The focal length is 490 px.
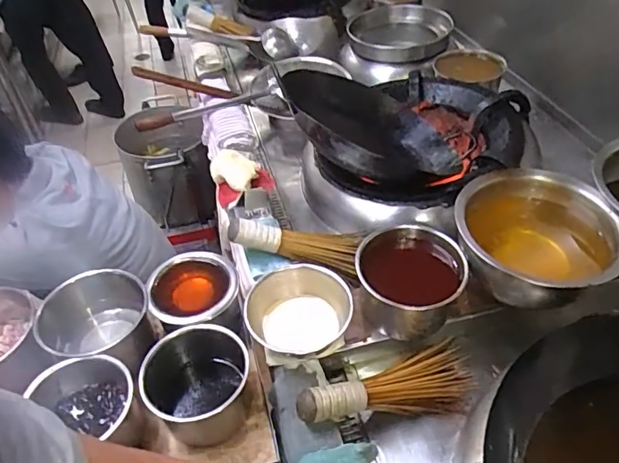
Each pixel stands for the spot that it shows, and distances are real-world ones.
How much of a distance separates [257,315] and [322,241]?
198 mm

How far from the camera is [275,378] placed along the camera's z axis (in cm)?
79.8

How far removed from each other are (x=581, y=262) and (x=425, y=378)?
14.05 inches

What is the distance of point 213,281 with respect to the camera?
858mm

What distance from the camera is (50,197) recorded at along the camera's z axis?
104.1cm

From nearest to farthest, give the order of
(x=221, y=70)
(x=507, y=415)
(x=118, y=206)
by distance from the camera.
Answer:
(x=507, y=415), (x=118, y=206), (x=221, y=70)

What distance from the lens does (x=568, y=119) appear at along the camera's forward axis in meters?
1.42

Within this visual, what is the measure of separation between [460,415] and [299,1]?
1.49 metres

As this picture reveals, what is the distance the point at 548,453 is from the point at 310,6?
1.58 metres

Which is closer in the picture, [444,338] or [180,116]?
[444,338]

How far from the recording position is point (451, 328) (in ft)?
2.88

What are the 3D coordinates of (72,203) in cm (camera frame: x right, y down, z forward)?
(-50.7, -6.0, 105.0)

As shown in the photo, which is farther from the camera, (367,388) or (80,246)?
(80,246)

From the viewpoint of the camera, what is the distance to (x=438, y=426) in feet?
2.56

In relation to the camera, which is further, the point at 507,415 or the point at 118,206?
the point at 118,206

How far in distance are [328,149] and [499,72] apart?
0.64 metres

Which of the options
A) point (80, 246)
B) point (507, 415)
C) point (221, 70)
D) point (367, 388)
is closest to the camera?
point (507, 415)

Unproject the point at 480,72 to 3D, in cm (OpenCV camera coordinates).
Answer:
(46.9, -43.7, 137.7)

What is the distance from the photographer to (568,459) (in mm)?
659

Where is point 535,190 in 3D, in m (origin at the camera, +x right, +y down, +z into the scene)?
(0.396, -0.072, 0.876)

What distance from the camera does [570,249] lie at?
34.57 inches

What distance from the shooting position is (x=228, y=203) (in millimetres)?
1086

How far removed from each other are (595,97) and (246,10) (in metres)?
1.21
